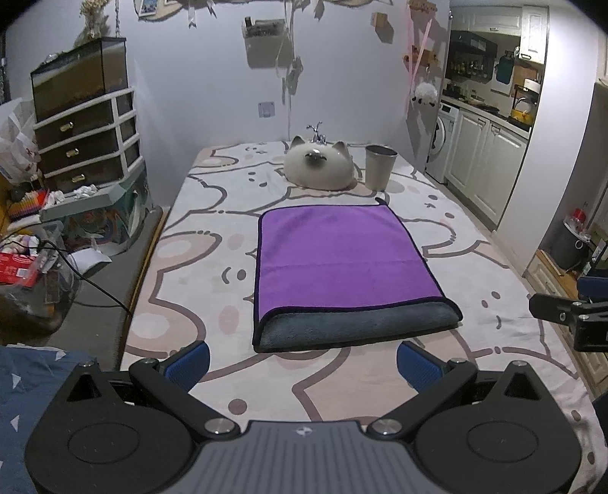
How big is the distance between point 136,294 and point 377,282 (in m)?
0.658

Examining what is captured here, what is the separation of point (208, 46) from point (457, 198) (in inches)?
96.85

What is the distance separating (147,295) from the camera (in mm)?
403

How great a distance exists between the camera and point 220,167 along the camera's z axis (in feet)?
2.519

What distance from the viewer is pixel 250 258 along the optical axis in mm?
475

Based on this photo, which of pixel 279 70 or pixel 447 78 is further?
pixel 447 78

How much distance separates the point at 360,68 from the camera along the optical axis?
2.563ft

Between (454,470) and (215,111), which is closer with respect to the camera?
(454,470)

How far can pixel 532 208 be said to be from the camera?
4.686 ft

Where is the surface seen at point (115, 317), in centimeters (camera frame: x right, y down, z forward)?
(-48.1, 10.2, 61.1)

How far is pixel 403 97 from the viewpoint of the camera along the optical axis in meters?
0.861

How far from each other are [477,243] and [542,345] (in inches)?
10.83

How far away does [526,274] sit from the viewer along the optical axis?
1561 millimetres

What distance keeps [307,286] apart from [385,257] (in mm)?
158

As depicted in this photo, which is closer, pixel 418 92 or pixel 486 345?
pixel 486 345

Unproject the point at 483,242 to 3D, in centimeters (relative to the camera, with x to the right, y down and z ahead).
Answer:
(41.2, -8.0, 54.8)

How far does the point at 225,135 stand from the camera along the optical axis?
907mm
